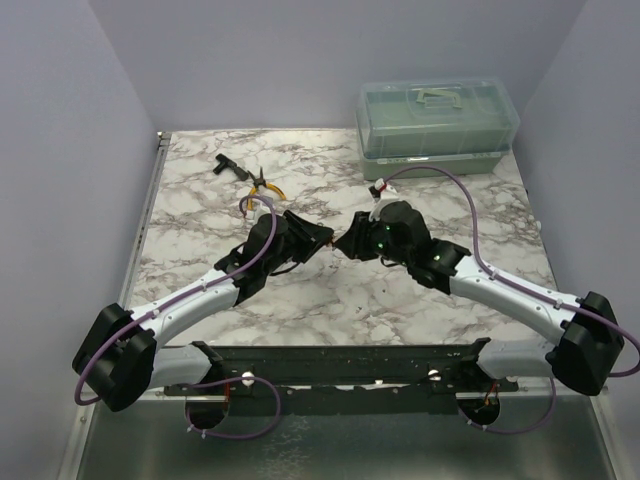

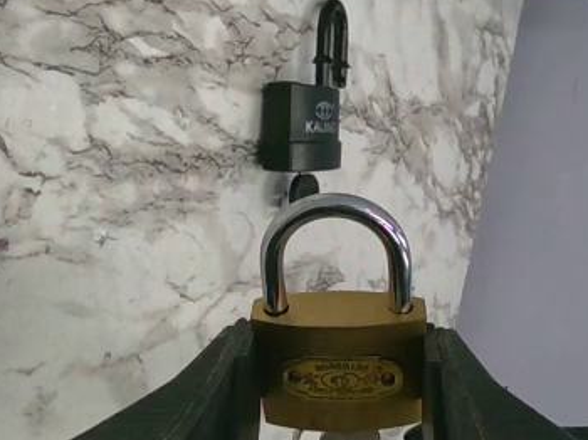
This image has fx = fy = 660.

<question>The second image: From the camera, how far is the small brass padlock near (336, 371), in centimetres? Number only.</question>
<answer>13.6</answer>
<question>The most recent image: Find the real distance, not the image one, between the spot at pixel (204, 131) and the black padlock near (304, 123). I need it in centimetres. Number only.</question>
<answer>5.8</answer>
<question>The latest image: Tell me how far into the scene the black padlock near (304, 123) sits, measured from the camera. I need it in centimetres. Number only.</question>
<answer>36.5</answer>
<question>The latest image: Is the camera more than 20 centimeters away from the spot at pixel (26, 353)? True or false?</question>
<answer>true</answer>
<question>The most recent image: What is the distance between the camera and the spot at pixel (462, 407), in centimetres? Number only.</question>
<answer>9.1</answer>
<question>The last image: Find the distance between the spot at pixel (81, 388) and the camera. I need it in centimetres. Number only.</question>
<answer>29.8</answer>
